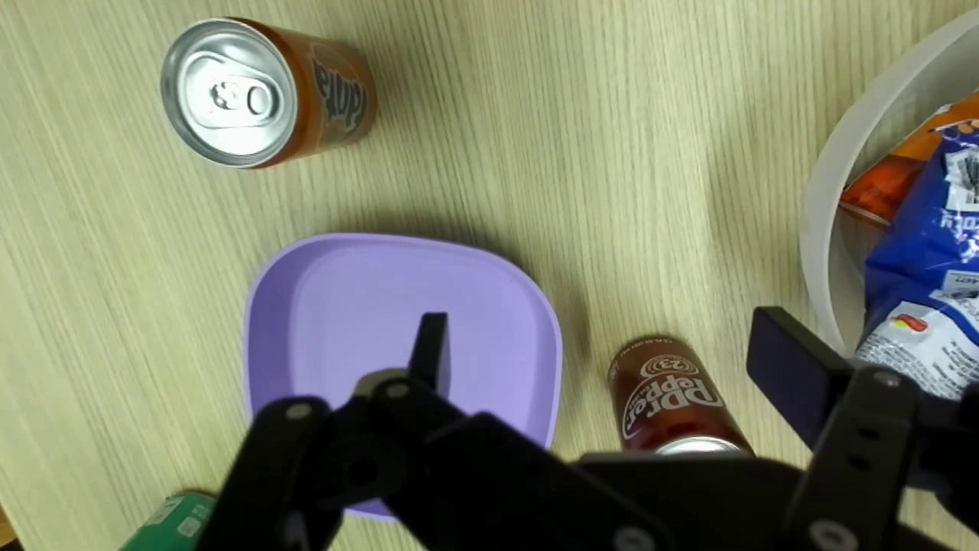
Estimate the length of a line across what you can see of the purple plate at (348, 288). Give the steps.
True span ≈ 18.1 cm
Opposite edges: (246, 316), (561, 351)
Apparent span = √((561 - 246)² + (351 - 316)²) = 317 px
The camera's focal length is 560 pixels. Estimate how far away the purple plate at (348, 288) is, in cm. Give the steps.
Depth = focal length × true span / apparent span = 560 × 18.1 / 317 = 32.0 cm
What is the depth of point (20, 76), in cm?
32.1
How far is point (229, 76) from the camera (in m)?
0.209
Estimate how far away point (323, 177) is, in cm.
32.3
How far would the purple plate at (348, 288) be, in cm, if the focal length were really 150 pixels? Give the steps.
Depth = focal length × true span / apparent span = 150 × 18.1 / 317 = 8.6 cm
